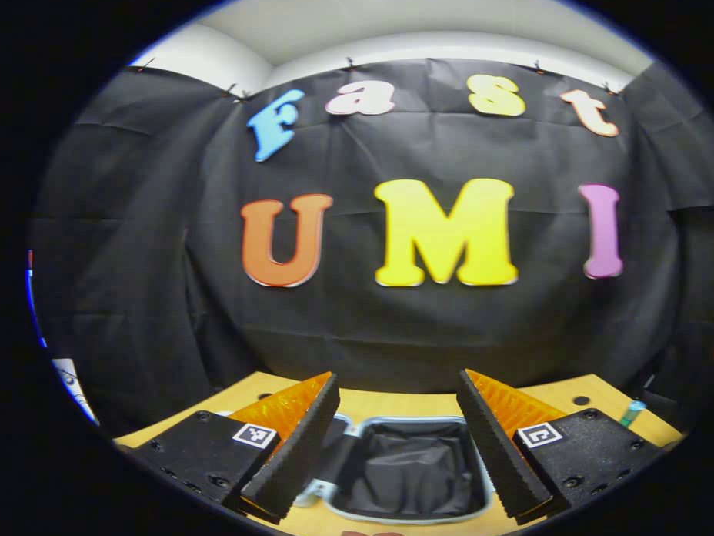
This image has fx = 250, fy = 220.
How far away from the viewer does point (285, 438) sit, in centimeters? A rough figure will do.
About 7 centimeters
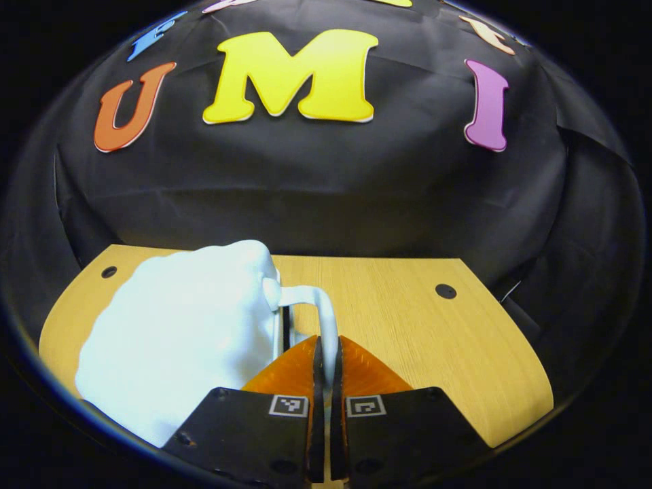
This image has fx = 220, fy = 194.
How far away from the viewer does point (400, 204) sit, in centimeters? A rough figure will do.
About 45 centimeters
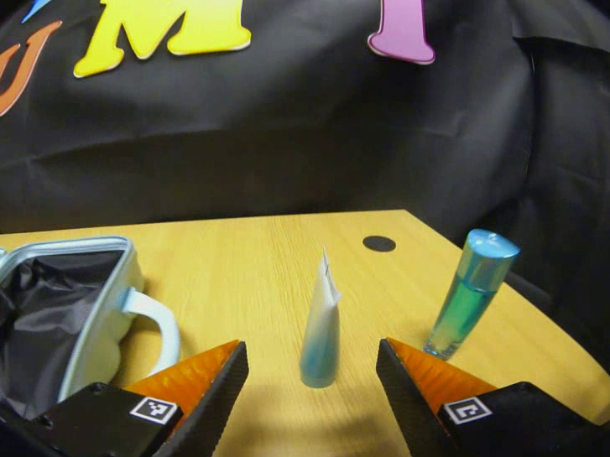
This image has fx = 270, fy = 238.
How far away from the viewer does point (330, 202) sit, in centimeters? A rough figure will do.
About 51 centimeters
